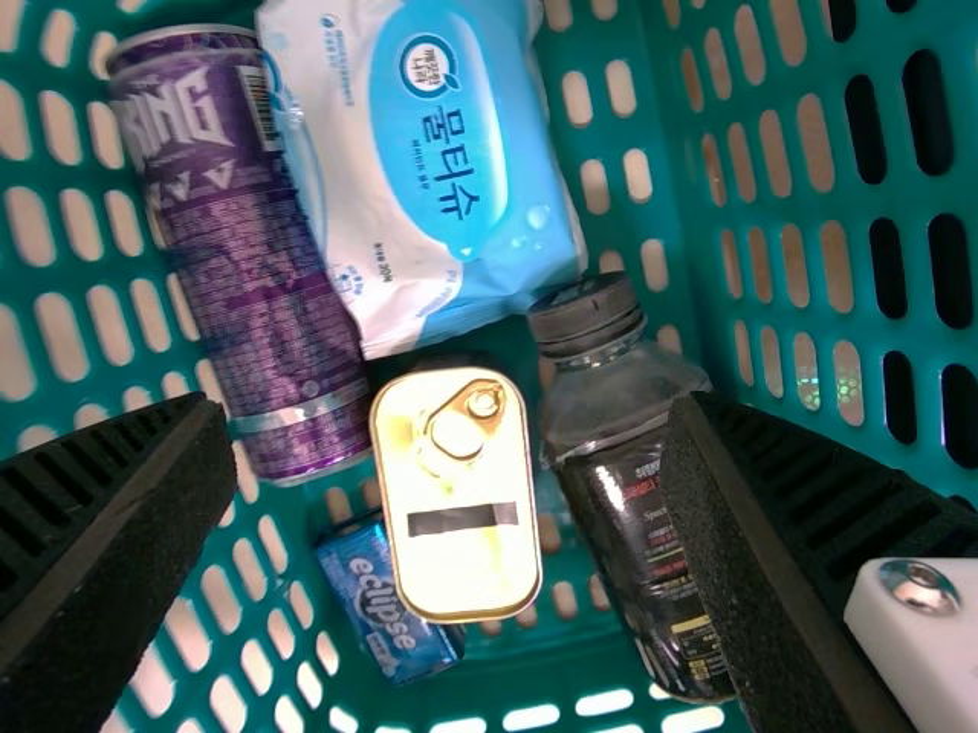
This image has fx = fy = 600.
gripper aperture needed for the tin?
about 0.057 m

